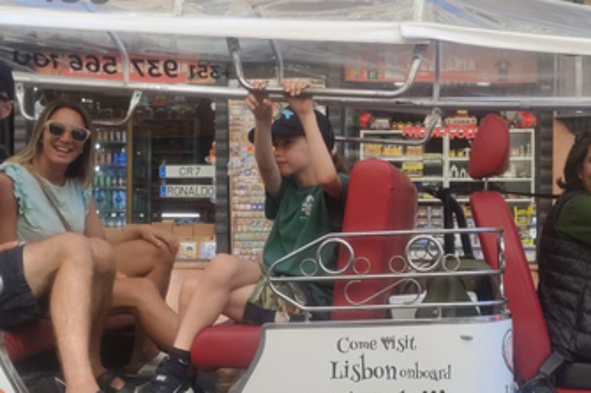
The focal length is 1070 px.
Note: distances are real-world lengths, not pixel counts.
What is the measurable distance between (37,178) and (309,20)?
5.90 feet

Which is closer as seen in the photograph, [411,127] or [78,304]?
[78,304]

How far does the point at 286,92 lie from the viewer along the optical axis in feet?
12.8

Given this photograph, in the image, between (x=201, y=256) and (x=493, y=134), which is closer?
(x=493, y=134)

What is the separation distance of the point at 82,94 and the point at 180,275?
4.97 feet

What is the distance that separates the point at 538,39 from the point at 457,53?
65 centimetres

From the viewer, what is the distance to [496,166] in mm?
4164

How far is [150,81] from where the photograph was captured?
16.7 ft

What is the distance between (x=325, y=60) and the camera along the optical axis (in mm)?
4897

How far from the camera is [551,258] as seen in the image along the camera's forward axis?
437 centimetres

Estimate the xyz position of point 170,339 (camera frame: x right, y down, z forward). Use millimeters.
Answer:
(-550, 630, 4795)

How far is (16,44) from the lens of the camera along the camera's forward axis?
4.95 meters

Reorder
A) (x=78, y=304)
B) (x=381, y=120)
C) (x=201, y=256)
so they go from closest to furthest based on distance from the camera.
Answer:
(x=78, y=304)
(x=381, y=120)
(x=201, y=256)

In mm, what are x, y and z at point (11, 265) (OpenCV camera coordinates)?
(-1055, 254, 4075)

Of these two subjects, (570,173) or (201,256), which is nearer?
(570,173)

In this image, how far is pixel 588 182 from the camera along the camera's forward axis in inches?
171

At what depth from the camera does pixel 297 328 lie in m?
3.64

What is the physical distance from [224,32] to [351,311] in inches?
43.3

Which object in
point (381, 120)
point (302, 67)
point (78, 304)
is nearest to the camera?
point (78, 304)

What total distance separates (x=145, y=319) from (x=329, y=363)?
1.44m

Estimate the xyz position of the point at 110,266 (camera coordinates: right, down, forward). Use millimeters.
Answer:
(-737, 280, 4341)

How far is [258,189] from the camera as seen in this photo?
37.7ft

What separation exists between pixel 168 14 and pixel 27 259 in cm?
111
